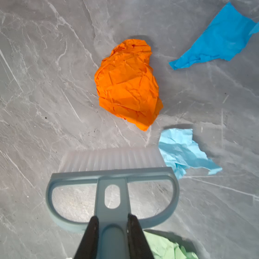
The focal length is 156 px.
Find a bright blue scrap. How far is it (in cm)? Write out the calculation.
Pixel: (216, 41)
Edges: (203, 32), (231, 59)
Apparent size = sqrt((231 - 203)^2 + (59 - 32)^2) = 39 px
Physical size ≈ 4.9 cm
Depth = focal length * physical size / apparent size = 156 * 4.9 / 39 = 19.6 cm
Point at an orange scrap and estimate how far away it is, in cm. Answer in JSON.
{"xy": [127, 81], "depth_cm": 21.4}
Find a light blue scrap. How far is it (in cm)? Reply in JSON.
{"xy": [182, 154], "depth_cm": 20.6}
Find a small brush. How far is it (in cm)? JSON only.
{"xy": [113, 173], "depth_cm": 11.6}
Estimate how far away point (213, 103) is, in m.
0.212
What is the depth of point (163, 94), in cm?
22.8
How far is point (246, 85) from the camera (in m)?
0.203
